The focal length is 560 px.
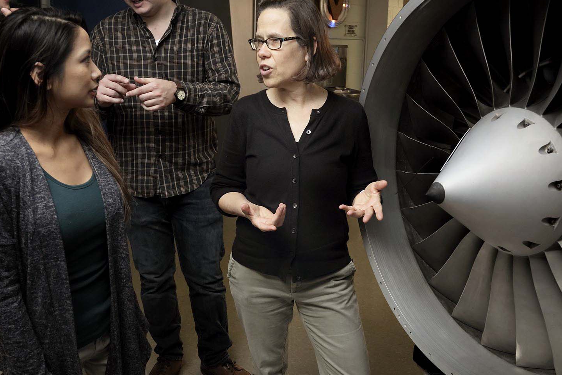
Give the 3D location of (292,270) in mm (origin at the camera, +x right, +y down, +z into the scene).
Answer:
(33, 233, 1586)

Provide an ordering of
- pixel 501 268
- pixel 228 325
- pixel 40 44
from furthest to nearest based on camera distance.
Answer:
pixel 228 325
pixel 501 268
pixel 40 44

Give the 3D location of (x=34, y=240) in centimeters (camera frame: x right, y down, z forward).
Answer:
(-52, 11, 124)

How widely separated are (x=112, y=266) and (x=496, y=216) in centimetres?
93

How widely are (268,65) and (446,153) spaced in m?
0.60

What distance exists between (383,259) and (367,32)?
7.15 m

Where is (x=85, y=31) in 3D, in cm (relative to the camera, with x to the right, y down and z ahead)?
(-49, -39, 142)

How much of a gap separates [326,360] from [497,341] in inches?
18.7

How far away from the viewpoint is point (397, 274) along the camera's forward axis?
1.65 m

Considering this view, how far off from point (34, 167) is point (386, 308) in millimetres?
2210

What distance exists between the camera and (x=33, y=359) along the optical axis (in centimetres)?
125

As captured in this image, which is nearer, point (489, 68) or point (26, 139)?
point (26, 139)

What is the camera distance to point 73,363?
1336 mm

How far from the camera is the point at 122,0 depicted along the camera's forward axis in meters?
4.58

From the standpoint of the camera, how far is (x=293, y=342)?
2.73 metres

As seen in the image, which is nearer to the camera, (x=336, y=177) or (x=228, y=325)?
(x=336, y=177)

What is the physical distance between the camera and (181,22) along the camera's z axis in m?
2.19

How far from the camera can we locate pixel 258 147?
5.30 feet

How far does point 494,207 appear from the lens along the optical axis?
132 centimetres

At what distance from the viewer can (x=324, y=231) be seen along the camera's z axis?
160 cm

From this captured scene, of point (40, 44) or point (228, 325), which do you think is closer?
point (40, 44)

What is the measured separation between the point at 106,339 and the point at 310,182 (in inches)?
26.3

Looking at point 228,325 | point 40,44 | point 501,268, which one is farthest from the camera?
point 228,325
